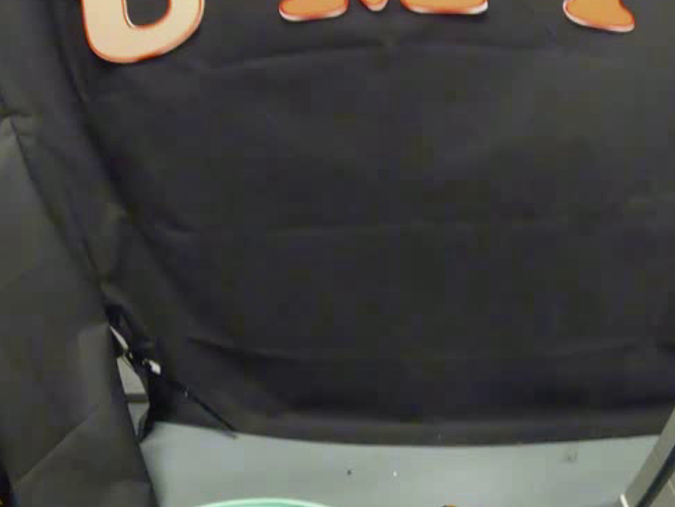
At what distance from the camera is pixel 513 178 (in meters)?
0.796

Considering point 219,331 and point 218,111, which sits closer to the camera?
point 218,111

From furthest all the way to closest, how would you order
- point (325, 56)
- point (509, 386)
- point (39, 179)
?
point (509, 386) → point (39, 179) → point (325, 56)

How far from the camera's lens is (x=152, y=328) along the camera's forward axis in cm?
107.1

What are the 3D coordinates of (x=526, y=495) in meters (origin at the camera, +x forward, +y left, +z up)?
(0.845, -0.469, -0.633)

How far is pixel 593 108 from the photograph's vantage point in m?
0.710

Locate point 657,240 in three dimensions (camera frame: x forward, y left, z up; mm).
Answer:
(787, -698, 61)

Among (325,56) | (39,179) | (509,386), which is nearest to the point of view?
(325,56)

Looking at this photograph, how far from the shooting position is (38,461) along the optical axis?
2.292 feet

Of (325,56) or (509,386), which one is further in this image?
(509,386)

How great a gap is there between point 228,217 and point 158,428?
75.7 cm

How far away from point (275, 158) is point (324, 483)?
0.850 m

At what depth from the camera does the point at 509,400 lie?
1.019 meters

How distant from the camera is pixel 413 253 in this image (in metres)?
0.890

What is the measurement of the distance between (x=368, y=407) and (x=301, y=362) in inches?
9.08

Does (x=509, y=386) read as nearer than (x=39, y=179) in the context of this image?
No

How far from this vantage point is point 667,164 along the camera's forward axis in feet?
2.357

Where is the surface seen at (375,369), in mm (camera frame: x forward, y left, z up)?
(1031, -95, -314)

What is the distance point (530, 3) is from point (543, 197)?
0.440m

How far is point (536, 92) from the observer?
0.719 m

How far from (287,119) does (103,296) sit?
2.230ft

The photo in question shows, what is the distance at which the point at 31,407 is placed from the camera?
0.738 metres

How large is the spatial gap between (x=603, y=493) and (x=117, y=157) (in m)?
1.460
